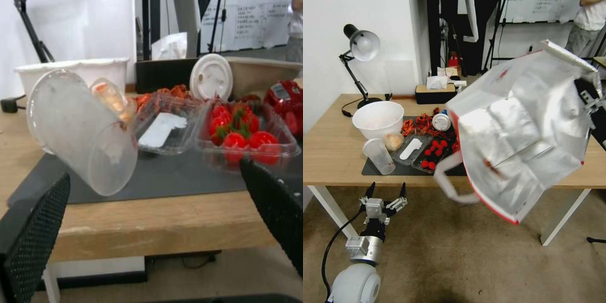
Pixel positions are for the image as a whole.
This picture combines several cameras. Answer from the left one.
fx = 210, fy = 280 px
**Question:** Which is more close to camera, the tipped plastic cup at pixel (81, 138) or the spot at pixel (156, 259)? Format: JSON
**Answer:** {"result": "tipped plastic cup at pixel (81, 138)"}

**Question:** Looking from the camera, how much further away is the spot at pixel (10, 54) than the spot at pixel (121, 192)? Report lengths in m. Roughly is fine. Format: JSON
**Answer:** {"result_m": 0.49}

**Question:** Pick the farther one: the spot at pixel (128, 262) or the spot at pixel (1, 289). Format: JSON
**Answer:** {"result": "spot at pixel (128, 262)"}

**Question:** Does the spot at pixel (34, 237) lie beyond 0.03m of the camera? Format: JSON
**Answer:** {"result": true}

**Question:** Give an estimate of the distance between the tipped plastic cup at pixel (81, 138) and the spot at pixel (128, 262). Report lengths in m. Roughly is fine. Format: JSON
**Answer:** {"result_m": 0.92}

**Question:** Looking at this photo, what's the depth of the spot at pixel (266, 261)? Report lengths in m. Roughly is fine. Format: JSON
**Answer:** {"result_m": 1.14}

